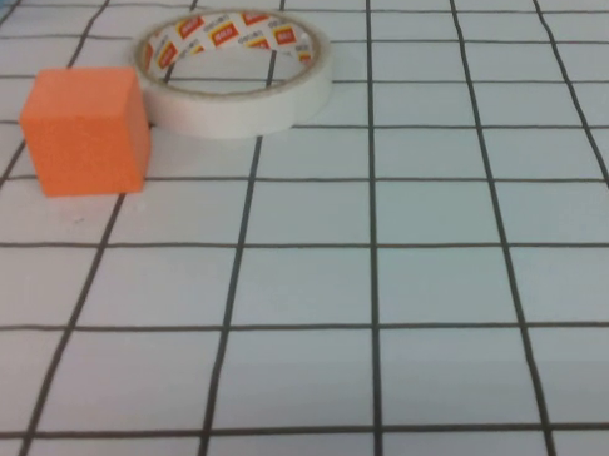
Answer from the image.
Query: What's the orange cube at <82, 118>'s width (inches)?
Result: 1.8in
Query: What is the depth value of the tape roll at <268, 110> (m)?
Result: 0.305m
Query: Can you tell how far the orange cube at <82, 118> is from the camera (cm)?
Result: 25.7cm
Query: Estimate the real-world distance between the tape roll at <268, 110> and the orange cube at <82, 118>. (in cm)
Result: 7.4cm
